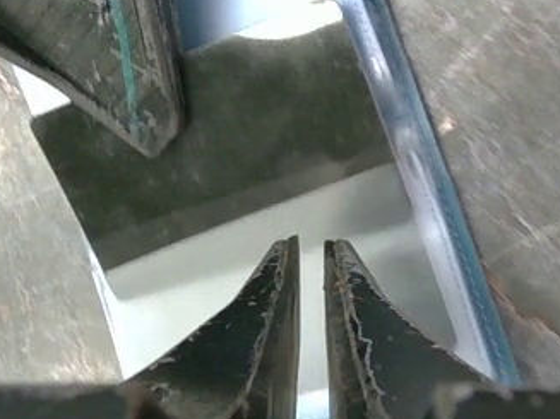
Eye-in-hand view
For this image, is the camera closer to the surface at <480, 315> or not, when compared with the surface at <408, 399>? Reply YES or NO.
NO
Compute the depth of the surface at <545, 197> in camera coordinates. Measure in mm.
166 millimetres
I'd like the distance from the camera to the surface at <461, 291>. Measure in mm.
176 millimetres
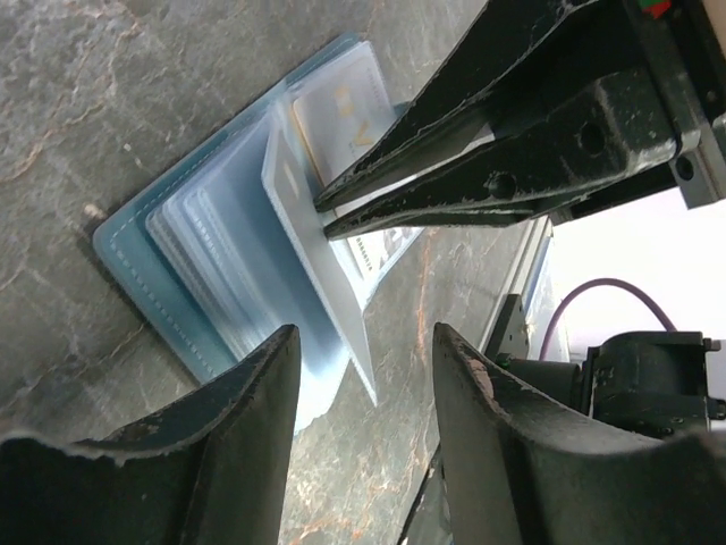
For this image, is the camera closer to the surface at <698, 83> or not, when compared with the surface at <465, 258>? Reply YES or NO.
YES
Compute the depth of the surface at <617, 348> in camera coordinates. Measure in mm.
336 millimetres
I'd like the distance from the camera to the surface at <252, 66>. Measure in mm.
173 millimetres
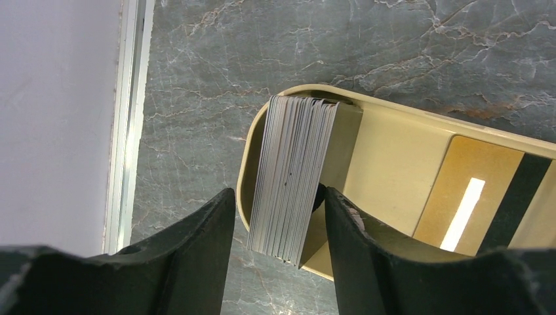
For this image, is the camera closer to the surface at <399, 35> or not, when compared with the surface at <170, 258>? Reply YES or NO.
NO
Compute the depth of the surface at <250, 184> in camera coordinates. Measure in mm.
158 millimetres
I'd like the distance from the camera to the surface at <244, 198>. Measure in mm.
156 millimetres
